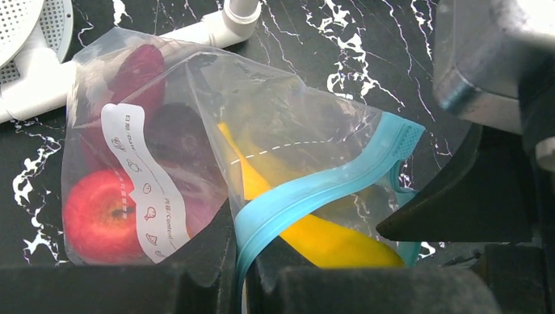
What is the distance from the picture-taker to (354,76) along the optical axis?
38.6 cm

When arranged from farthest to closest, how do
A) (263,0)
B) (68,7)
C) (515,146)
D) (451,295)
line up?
(263,0)
(68,7)
(515,146)
(451,295)

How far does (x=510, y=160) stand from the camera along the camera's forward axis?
13.3 centimetres

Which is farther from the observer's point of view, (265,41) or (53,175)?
(265,41)

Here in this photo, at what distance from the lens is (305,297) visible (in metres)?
0.031

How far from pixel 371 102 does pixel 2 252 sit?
0.383 meters

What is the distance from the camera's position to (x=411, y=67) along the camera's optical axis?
0.404 m

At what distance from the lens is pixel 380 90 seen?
1.283ft

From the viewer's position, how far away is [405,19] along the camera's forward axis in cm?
41.1

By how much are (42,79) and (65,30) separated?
66 millimetres

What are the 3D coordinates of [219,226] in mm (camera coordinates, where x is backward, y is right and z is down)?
(-106, -18, 21)

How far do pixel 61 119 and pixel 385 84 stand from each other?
33.2 centimetres

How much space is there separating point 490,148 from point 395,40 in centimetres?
30.6

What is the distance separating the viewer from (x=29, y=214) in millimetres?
290

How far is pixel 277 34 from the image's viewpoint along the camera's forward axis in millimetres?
371

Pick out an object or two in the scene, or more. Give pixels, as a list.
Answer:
- red apple (100, 214)
- clear zip-top bag (266, 121)
- light-blue zipper (322, 190)
- yellow banana (322, 238)

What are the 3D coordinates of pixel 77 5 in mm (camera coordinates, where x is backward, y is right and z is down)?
(-325, -195, -148)

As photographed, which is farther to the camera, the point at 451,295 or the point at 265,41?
the point at 265,41
